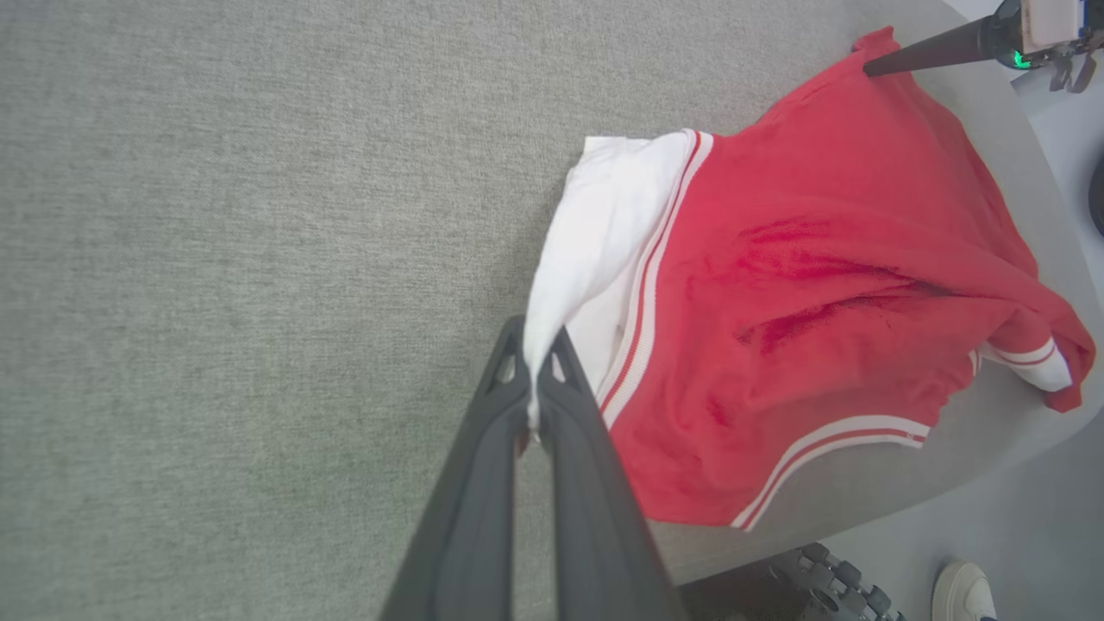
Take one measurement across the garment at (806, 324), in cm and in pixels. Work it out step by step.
True size ≈ 18.5 cm
Edge pixels: (716, 136), (864, 443)
Size in pixels = √((864 - 716)² + (443 - 136)²) = 341 px
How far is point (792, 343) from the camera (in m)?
0.198
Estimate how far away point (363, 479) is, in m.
0.146
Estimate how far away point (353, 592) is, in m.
0.141
